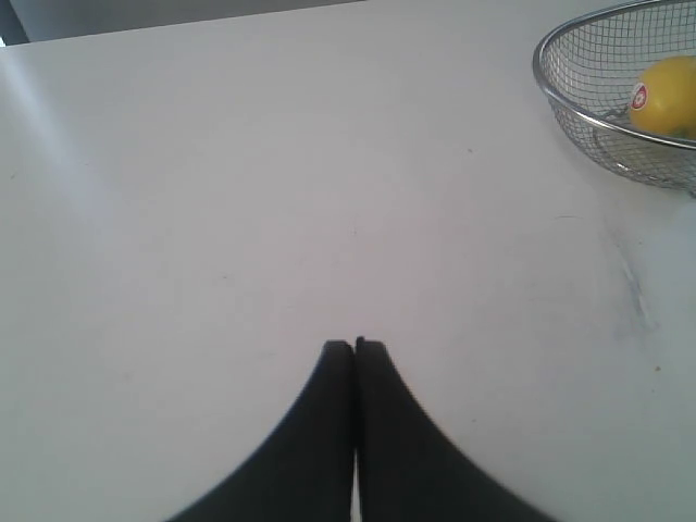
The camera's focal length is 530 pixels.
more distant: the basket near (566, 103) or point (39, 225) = point (39, 225)
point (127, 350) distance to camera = 29.3 centimeters
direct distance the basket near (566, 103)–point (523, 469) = 20.9 centimeters
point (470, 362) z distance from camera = 26.9 centimeters
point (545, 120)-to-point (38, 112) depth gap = 9.7 centimeters
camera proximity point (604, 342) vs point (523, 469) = point (523, 469)
